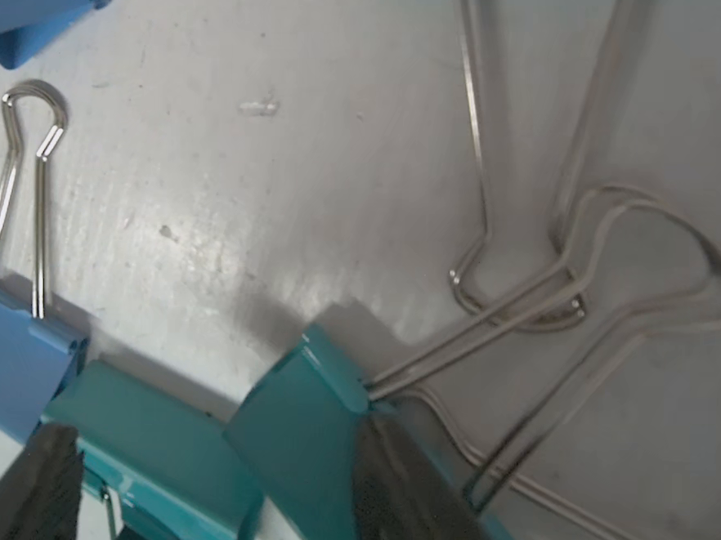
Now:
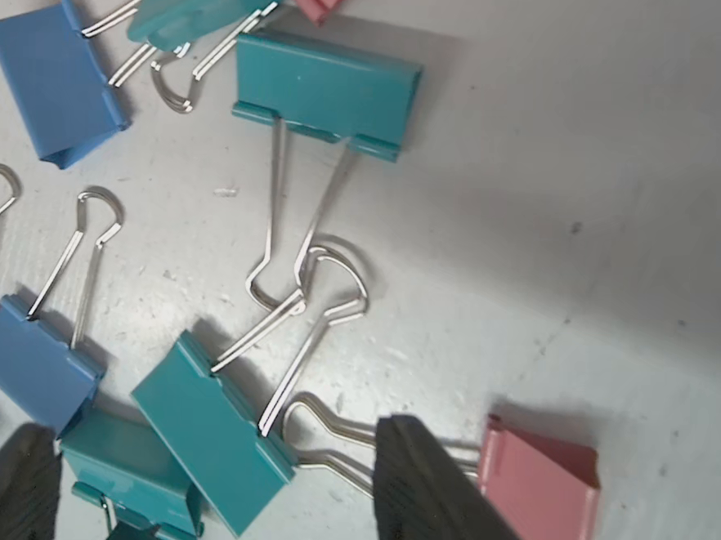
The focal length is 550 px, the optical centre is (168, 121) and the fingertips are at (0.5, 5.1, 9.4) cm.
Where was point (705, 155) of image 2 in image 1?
out of view
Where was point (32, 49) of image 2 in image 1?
out of view
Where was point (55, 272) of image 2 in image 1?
[3, 217]
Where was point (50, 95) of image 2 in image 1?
out of view
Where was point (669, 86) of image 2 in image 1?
out of view
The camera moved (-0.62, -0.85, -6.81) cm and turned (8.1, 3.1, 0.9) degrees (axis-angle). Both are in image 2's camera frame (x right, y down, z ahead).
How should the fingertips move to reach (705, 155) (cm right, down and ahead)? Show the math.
Match in image 1: out of view, so can't triangulate
Estimated depth ≈ 12.3 cm
Right of the camera = (x - centre x) · depth / focal length = (705 - 168) · 12.3 / 550 = 12.0 cm
Down from the camera = (y - centre y) · depth / focal length = (155 - 121) · 12.3 / 550 = 0.8 cm
From the fingertips = (right, down, depth) - fingertips = (12.0, 0.8, 12.3) - (0.5, 5.1, 9.4) = (11.5, -4.3, 2.9) cm
Between the fingers? no
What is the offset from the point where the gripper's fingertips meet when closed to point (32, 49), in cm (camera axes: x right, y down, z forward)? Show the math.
Match in image 1: out of view, so can't triangulate
Estimated depth ≈ 18.4 cm
Right of the camera = (x - centre x) · depth / focal length = (32 - 168) · 18.4 / 550 = -4.5 cm
Down from the camera = (y - centre y) · depth / focal length = (49 - 121) · 18.4 / 550 = -2.4 cm
From the fingertips = (right, down, depth) - fingertips = (-4.5, -2.4, 18.4) - (0.5, 5.1, 9.4) = (-5.0, -7.5, 9.0) cm
Between the fingers? no
